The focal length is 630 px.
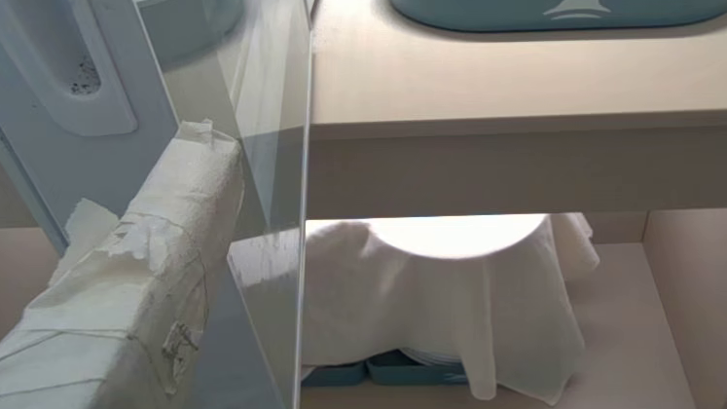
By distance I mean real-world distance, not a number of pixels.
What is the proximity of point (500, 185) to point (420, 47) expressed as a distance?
0.14 metres

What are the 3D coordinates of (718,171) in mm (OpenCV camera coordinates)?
(268, -25, 450)

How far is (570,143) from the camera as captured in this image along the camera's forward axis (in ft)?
1.47

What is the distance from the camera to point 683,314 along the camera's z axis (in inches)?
31.35

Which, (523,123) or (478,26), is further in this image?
(478,26)

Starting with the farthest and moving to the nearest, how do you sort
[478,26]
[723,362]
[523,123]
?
[723,362]
[478,26]
[523,123]

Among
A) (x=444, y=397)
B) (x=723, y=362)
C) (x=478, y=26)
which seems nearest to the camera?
(x=478, y=26)

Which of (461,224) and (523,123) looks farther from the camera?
(461,224)

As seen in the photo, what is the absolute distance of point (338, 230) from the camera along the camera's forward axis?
0.73m

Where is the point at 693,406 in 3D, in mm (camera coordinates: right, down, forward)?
(422, 259, 770)

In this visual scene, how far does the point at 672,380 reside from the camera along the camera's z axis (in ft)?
2.62

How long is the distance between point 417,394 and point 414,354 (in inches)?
2.52

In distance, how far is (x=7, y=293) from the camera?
2.481 ft

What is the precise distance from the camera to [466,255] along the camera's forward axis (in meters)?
0.68

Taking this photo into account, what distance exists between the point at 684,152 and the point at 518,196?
0.13 meters

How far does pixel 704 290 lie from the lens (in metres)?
0.72

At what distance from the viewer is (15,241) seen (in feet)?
2.53

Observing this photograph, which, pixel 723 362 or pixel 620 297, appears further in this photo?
pixel 620 297

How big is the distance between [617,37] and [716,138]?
0.416ft

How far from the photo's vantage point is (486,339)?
0.71m

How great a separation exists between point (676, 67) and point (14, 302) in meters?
0.73

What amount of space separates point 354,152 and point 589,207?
19.2 centimetres

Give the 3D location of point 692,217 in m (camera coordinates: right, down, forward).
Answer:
(0.413, 0.017, 0.754)
